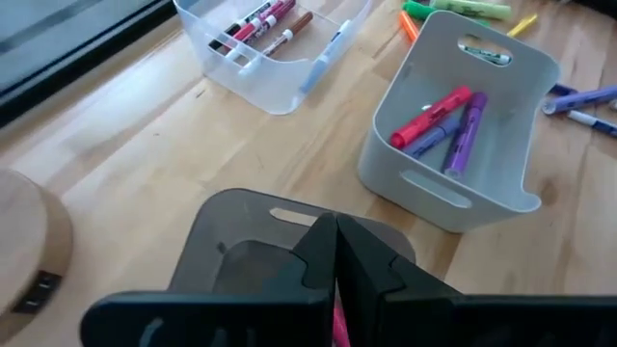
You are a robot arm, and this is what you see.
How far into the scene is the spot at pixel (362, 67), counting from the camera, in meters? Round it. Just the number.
0.38
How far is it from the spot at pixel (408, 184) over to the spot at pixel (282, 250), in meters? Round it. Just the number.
0.12
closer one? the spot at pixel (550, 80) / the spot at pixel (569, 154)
spot at pixel (550, 80)
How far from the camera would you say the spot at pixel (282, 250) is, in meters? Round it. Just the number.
0.27
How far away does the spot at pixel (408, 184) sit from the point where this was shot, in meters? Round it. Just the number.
0.26
